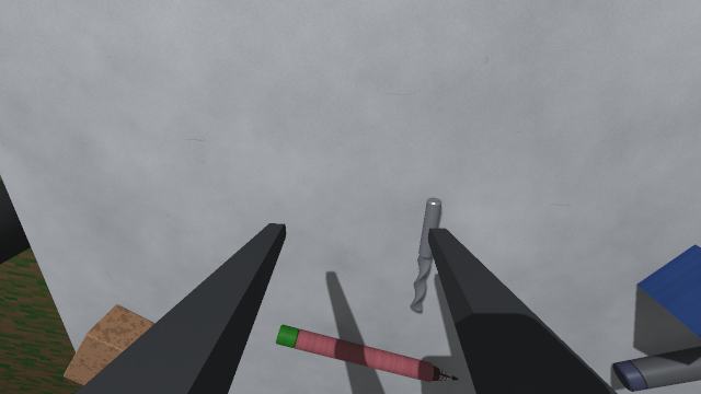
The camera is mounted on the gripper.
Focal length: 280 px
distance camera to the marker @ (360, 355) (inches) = 7.8
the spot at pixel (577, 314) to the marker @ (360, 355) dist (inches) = 5.7
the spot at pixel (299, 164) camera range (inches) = 5.8
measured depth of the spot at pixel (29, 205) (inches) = 6.7
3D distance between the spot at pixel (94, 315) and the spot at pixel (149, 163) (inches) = 5.8
